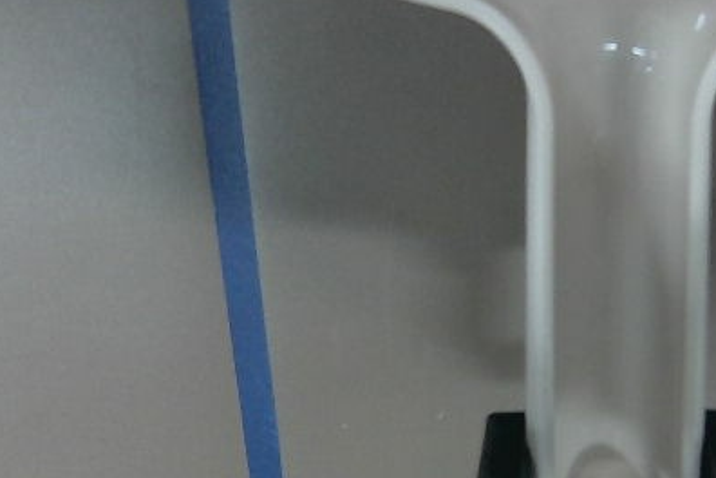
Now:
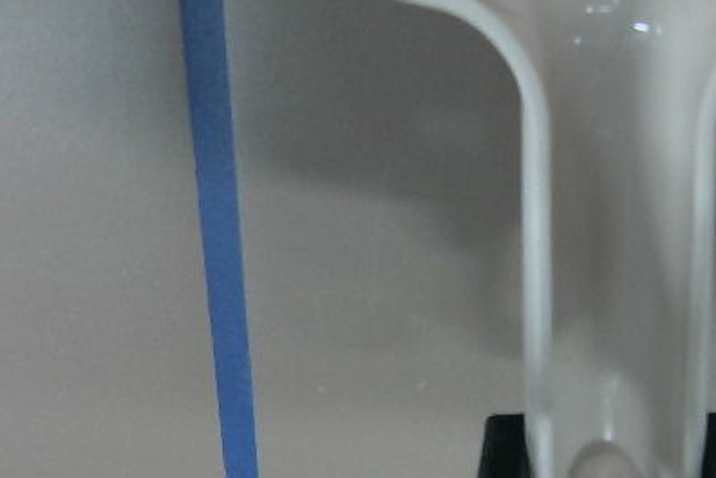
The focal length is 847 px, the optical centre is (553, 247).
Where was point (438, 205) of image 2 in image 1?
[445, 234]
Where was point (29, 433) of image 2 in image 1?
out of view
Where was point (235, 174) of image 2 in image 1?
[253, 218]
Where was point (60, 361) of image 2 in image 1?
[94, 415]
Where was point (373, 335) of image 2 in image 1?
[391, 368]
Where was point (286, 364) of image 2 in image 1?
[310, 403]
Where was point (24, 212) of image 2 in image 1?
[57, 271]
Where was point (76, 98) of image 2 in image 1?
[103, 157]
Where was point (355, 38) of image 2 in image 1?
[357, 80]
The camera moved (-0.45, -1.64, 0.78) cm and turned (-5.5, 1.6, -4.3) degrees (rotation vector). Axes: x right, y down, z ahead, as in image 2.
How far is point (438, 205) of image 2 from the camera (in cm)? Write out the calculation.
Match in image 1: (445, 234)
Lens distortion: small
Without the rotation = (445, 234) rotated by (5.5, -1.6, 4.3) degrees = (424, 143)
Shift in y = 143 - 205 = -62 px
Pixels from centre = 143 - 247 = -104 px
Depth = (focal length · move down - pixels from centre · move ahead) / shift = (847 · (-1.64) - (-104) · 0.78) / (-62) = (-1389.08 - (-81.12)) / (-62) = -1307.96 / (-62) = 21.1 cm
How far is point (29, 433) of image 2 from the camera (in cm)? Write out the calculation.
Match in image 1: out of view, so can't triangulate
Estimated depth ≈ 23.8 cm
